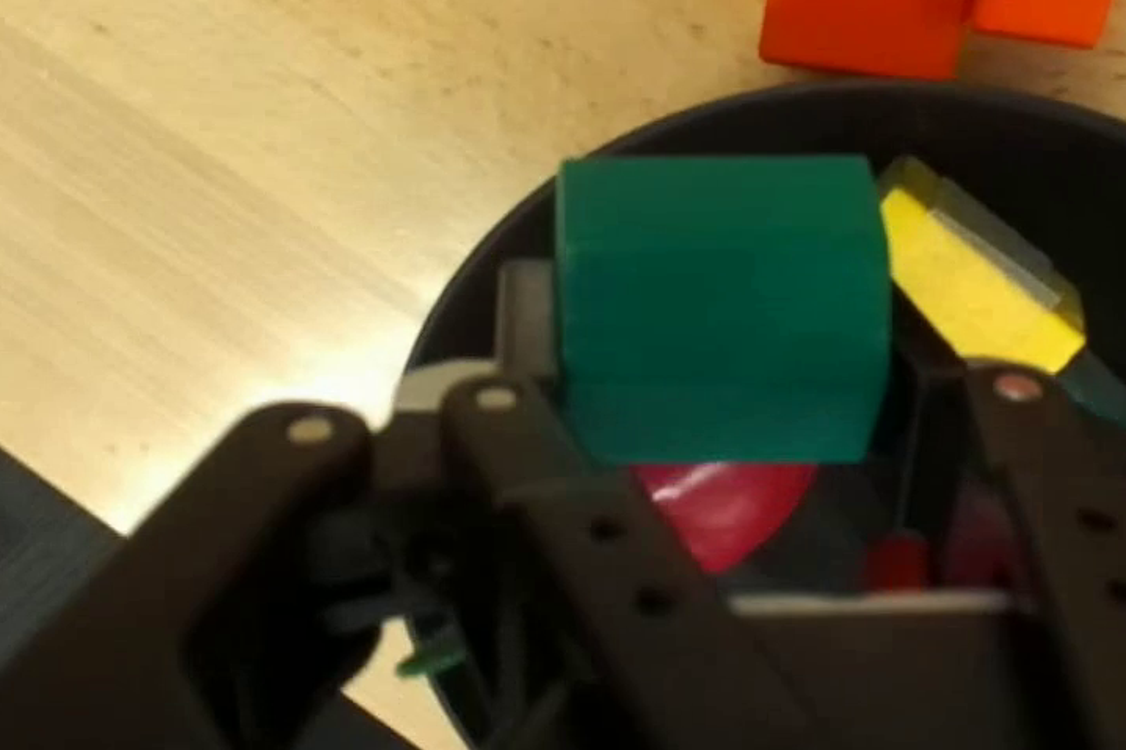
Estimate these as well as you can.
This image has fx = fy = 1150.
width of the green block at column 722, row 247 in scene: 4.2 centimeters
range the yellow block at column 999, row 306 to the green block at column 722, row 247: 7.0 centimeters
